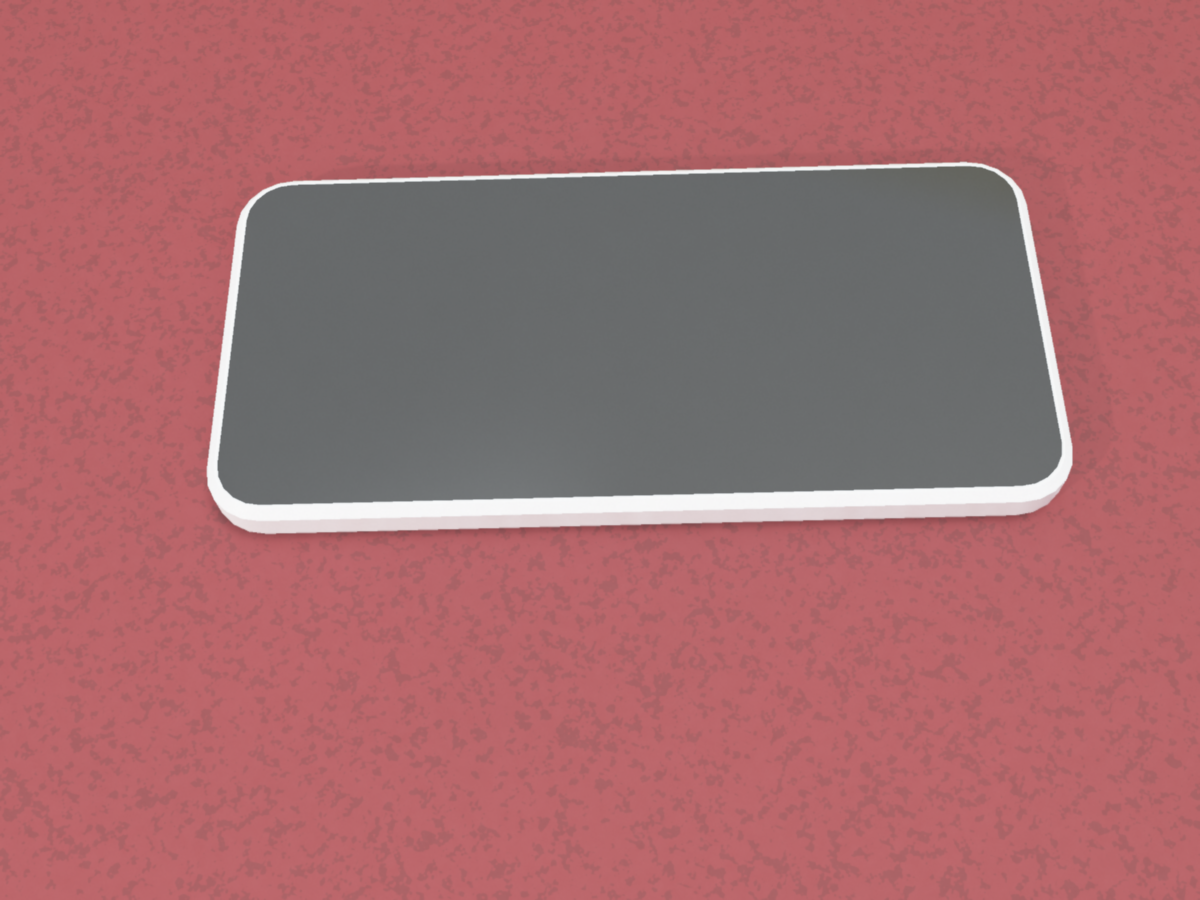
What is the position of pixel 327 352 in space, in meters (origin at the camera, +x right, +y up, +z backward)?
(-0.046, 0.017, -0.247)

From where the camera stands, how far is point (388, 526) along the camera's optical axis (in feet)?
0.778

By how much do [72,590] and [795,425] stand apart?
0.121 metres

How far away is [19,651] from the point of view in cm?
23.2

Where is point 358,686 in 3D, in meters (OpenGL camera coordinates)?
(-0.038, -0.037, -0.228)

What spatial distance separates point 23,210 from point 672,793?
16.3cm

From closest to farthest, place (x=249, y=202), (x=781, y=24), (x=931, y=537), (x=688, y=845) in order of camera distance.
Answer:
1. (x=688, y=845)
2. (x=931, y=537)
3. (x=249, y=202)
4. (x=781, y=24)

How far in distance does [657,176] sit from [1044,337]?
74 millimetres

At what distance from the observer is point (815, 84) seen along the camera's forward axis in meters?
0.282

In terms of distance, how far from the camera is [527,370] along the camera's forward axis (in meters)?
0.244

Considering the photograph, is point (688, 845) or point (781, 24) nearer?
point (688, 845)

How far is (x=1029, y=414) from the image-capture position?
0.238 m

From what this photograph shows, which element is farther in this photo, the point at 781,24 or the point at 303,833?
the point at 781,24

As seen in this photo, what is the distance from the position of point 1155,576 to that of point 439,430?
0.119 m

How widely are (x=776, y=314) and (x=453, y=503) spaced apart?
0.064 metres

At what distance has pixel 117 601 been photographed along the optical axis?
236 millimetres

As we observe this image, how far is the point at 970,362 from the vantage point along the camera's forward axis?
0.243 meters

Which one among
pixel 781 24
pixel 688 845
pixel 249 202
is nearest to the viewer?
pixel 688 845

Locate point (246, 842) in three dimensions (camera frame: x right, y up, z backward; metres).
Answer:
(-0.053, -0.059, -0.217)

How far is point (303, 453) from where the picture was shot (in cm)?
23.8

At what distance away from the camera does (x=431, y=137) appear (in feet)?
0.914
